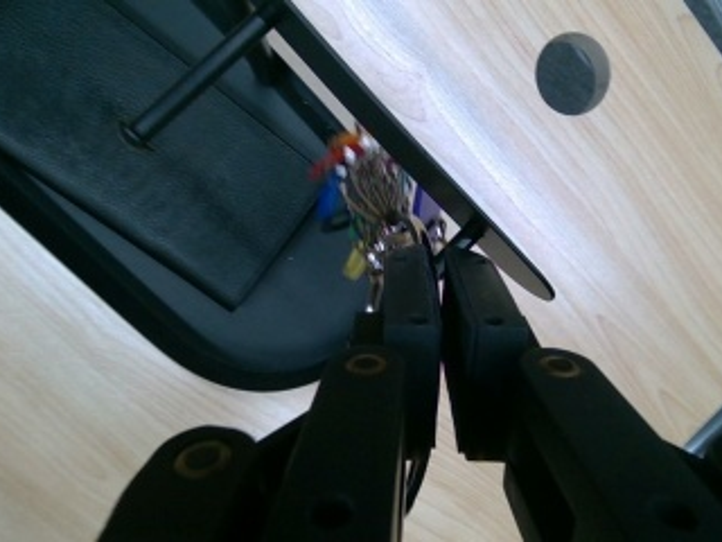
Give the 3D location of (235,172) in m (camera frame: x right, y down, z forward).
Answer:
(-0.067, -0.053, 0.271)

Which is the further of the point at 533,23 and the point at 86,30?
the point at 533,23

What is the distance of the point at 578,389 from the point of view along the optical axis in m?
0.064

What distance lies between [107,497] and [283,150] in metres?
0.237

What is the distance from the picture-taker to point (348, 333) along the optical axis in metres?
0.304

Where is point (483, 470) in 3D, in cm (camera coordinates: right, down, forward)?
(8.4, 13.6, 32.8)

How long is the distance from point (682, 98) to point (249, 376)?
32.9 centimetres

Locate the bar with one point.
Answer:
(414,159)

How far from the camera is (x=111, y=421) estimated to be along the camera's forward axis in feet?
0.995

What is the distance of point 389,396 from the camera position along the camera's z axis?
0.065 m

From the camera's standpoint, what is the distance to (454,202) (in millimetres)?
116

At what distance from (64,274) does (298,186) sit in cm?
14.4

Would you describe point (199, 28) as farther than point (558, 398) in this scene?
Yes

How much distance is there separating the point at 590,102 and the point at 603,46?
0.035m

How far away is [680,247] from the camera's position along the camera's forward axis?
12.52 inches

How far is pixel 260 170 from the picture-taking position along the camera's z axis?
271 millimetres

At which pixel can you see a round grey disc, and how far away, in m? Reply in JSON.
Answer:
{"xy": [574, 75], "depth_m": 0.297}

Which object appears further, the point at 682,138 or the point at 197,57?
the point at 682,138

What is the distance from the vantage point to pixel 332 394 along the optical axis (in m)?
0.066
